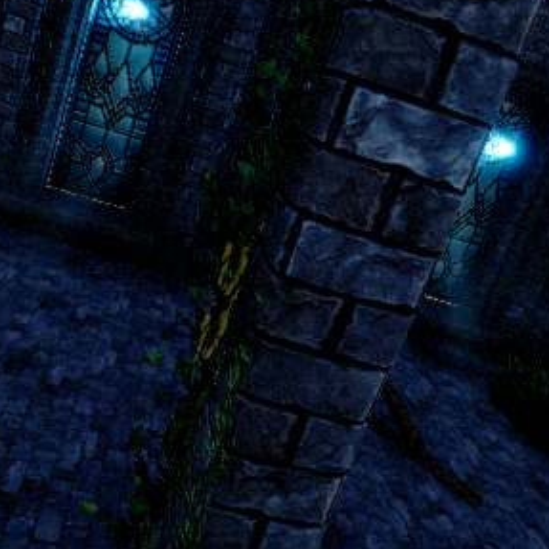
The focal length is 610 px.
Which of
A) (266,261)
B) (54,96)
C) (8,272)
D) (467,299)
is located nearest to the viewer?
(266,261)

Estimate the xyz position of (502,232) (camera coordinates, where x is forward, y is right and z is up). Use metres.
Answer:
(10.64, 3.91, 0.77)

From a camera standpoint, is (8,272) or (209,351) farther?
(8,272)

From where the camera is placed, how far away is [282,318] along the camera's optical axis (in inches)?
72.3

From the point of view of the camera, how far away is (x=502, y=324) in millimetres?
10897

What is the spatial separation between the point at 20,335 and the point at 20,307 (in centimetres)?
67

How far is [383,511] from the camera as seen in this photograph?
5992 mm

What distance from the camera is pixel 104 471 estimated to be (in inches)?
202

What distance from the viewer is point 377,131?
166cm

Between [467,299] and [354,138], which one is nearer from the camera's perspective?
[354,138]

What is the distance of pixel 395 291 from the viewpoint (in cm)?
184

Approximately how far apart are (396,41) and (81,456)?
4618mm

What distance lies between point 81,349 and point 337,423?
17.4 feet

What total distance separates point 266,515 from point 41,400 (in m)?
4.20

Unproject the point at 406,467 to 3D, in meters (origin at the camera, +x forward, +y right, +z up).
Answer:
(6.86, 1.41, -2.04)

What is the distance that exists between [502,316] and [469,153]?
983 cm

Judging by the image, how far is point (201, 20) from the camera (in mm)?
8236

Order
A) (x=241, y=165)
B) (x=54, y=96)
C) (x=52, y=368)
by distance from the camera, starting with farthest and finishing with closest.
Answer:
(x=54, y=96) → (x=52, y=368) → (x=241, y=165)

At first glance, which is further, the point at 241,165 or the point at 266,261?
the point at 266,261

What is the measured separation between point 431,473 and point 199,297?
18.9ft

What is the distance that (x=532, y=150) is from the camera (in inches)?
401

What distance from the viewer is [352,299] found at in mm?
1833

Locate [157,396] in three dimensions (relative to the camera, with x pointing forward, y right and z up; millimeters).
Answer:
(6413, -1208, -1231)
